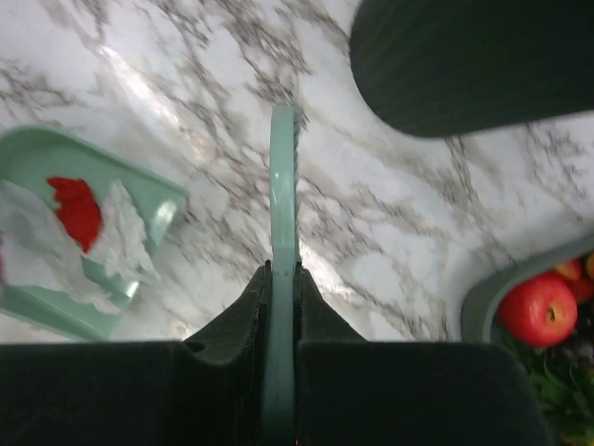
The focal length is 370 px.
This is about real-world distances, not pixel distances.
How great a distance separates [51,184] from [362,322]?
1.026ft

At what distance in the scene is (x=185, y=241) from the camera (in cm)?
35.5

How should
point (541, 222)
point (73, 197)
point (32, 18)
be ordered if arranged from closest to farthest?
point (73, 197)
point (32, 18)
point (541, 222)

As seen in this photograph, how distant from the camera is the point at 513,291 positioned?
14.80 inches

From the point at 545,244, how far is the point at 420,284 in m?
0.173

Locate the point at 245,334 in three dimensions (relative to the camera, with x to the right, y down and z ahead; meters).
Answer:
(-0.011, 0.024, 0.081)

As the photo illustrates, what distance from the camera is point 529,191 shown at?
43.4 centimetres

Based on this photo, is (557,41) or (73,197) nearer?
(557,41)

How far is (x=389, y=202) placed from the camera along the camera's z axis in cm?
39.7

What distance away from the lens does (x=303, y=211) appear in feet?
1.240

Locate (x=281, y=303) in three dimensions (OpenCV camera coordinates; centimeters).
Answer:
(-0.4, 2.3, 10.5)

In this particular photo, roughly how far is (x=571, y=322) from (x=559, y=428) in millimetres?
122

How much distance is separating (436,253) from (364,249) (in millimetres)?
86

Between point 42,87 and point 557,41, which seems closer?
point 557,41

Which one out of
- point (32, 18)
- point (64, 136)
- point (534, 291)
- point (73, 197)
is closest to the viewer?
point (64, 136)

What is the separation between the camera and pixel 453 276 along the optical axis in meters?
0.417

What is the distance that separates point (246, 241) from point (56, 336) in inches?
7.57

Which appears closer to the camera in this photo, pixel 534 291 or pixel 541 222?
pixel 534 291

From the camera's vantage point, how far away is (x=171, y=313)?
1.166 feet

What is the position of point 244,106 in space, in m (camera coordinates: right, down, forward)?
(-0.051, -0.113, 0.361)

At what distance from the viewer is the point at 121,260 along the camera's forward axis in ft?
0.973

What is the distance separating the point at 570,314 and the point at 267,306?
0.396 metres

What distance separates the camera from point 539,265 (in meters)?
0.371
